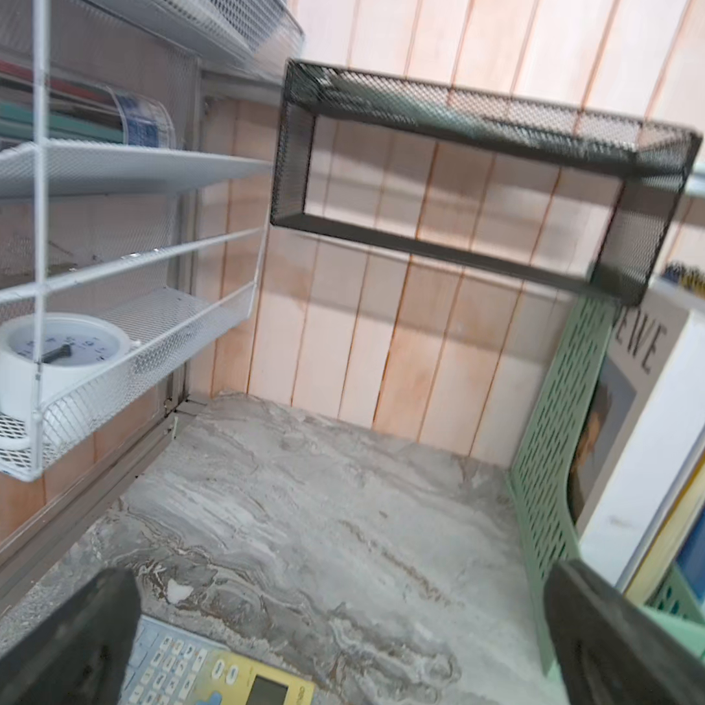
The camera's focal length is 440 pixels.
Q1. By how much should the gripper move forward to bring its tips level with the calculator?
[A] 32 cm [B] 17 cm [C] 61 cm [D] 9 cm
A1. D

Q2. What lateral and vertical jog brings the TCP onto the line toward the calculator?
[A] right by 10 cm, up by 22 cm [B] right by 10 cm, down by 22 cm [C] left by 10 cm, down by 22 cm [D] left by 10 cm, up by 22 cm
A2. C

